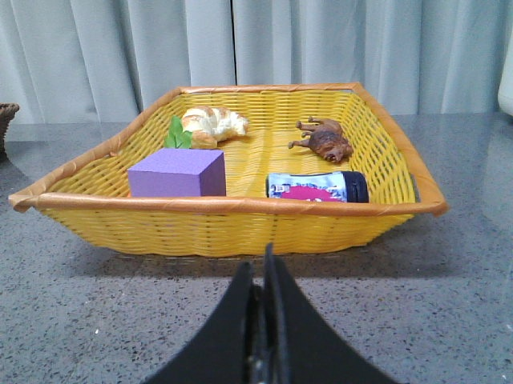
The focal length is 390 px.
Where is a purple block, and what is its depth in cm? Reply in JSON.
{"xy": [171, 172], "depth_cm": 29.8}
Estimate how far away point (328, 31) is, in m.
0.705
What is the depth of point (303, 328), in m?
0.077
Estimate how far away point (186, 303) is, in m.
0.264
